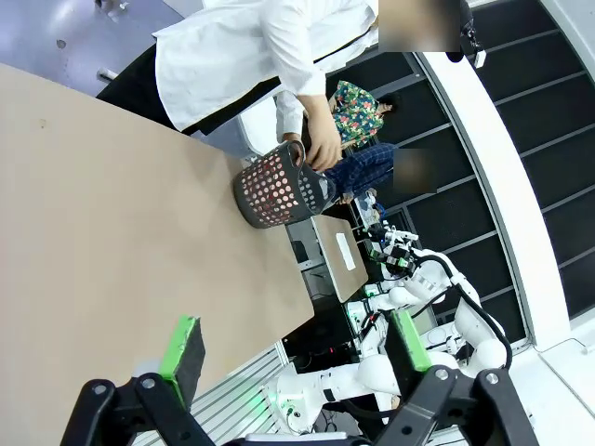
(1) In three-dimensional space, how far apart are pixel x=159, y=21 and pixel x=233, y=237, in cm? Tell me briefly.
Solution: The estimated distance from pixel x=233, y=237 to pixel x=159, y=21 is 300.7 centimeters.
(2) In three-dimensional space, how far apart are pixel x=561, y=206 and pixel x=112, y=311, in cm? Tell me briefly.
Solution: The estimated distance from pixel x=112, y=311 to pixel x=561, y=206 is 490.0 centimeters.
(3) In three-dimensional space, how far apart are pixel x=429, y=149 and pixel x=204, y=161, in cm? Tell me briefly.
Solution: The estimated distance from pixel x=204, y=161 to pixel x=429, y=149 is 424.5 centimeters.
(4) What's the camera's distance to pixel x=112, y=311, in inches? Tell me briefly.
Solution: Pixel x=112, y=311 is at a depth of 17.9 inches.
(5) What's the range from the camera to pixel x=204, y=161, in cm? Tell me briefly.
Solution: The z-distance from the camera to pixel x=204, y=161 is 89.0 centimeters.
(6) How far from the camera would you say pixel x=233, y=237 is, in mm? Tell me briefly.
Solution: The distance between the lens and pixel x=233, y=237 is 889 millimeters.
